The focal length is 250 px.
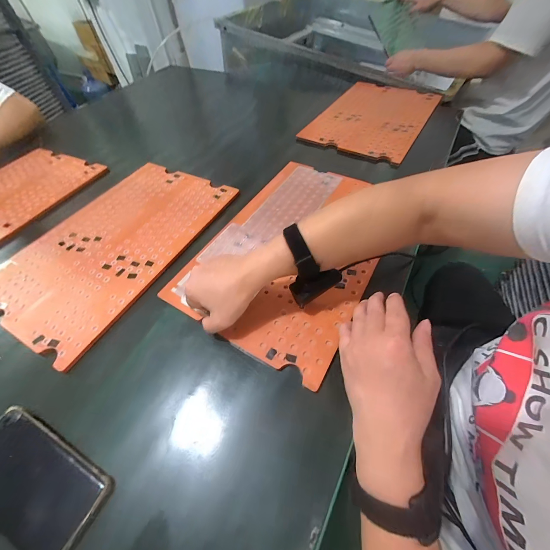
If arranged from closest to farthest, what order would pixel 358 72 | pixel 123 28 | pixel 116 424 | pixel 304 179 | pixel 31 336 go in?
pixel 116 424 → pixel 31 336 → pixel 304 179 → pixel 358 72 → pixel 123 28

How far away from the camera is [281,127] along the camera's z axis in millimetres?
924

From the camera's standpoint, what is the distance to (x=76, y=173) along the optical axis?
24.36 inches

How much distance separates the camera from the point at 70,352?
1.157 feet

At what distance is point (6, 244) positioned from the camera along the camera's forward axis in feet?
1.640

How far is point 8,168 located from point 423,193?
93.6cm

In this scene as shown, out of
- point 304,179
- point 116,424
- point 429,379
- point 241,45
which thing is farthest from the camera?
point 241,45

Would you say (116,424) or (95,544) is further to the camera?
(116,424)

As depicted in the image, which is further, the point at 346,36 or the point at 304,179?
the point at 346,36

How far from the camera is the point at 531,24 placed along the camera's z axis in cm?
56.9

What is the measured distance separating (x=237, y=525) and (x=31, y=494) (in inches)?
8.22

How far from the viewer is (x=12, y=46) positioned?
1.431 metres

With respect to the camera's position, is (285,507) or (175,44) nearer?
(285,507)

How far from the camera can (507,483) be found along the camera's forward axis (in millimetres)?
200

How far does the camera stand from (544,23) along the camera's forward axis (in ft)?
1.858

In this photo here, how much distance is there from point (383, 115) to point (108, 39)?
75.52 inches

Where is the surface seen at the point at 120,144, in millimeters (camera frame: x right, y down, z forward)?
(-898, -764, 1473)

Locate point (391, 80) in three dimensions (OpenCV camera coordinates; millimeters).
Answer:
(357, -594, 765)

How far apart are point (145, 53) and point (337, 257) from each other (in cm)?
205.6

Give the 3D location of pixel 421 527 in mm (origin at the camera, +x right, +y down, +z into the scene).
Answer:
(113, 194, 198)

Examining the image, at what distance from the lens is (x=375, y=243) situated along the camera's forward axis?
0.963 feet

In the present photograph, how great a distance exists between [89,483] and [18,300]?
1.043ft

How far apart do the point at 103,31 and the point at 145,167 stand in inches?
67.13
